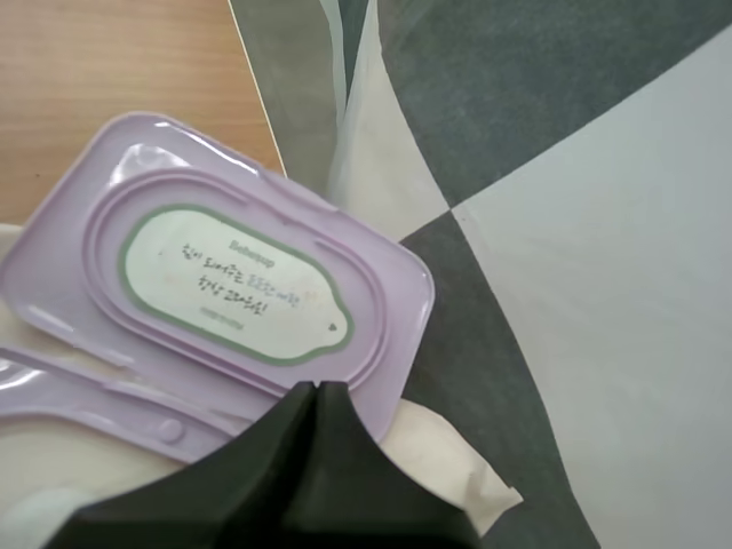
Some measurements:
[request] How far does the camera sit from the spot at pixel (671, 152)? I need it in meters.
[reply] About 0.11 meters.
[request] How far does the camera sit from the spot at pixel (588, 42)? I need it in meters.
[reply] About 0.12 meters.
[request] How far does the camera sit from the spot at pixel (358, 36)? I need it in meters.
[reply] About 0.20 meters.
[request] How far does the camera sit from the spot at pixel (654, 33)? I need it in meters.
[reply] About 0.11 meters.
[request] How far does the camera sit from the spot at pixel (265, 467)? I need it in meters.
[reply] About 0.07 meters.
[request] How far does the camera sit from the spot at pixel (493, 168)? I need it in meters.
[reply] About 0.15 meters.
